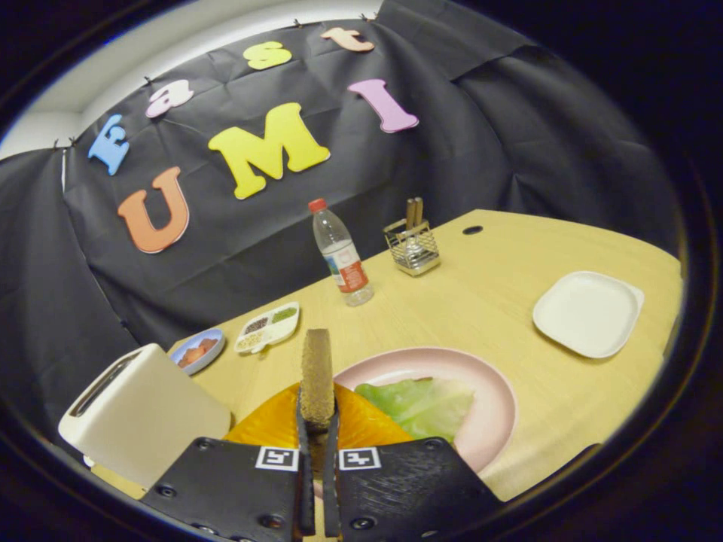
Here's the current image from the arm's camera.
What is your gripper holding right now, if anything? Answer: It is holding a thin, upright, brownish piece that looks like a slice of bread or toast.
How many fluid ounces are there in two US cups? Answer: There are 16 US fluid ounces in two US cups.
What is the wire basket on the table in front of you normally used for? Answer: It is normally used for holding utensils or other small tableware.
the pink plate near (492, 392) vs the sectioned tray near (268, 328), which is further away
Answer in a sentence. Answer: As for the pink plate near (492, 392) and the sectioned tray near (268, 328), the farther away is the sectioned tray.
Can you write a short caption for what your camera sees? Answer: A robot gripper works at a wooden table set with food and dishes, in front of a black backdrop with colorful letters.
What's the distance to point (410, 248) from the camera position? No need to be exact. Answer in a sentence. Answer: The image puts point (410, 248) at a depth of 0.48 metres.
